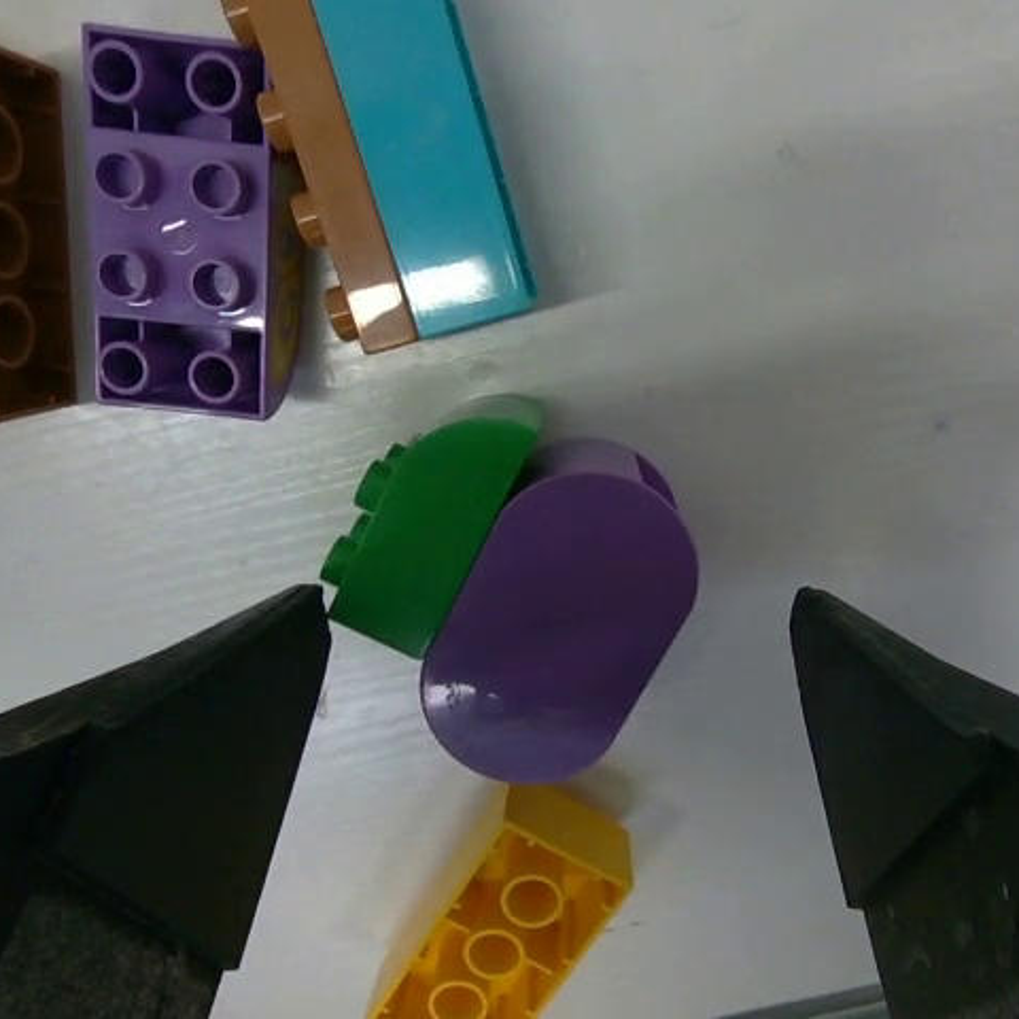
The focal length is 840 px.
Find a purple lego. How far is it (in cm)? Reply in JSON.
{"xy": [574, 606], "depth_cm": 14.3}
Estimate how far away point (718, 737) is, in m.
0.189
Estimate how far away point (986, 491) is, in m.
0.174
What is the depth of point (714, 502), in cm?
17.4
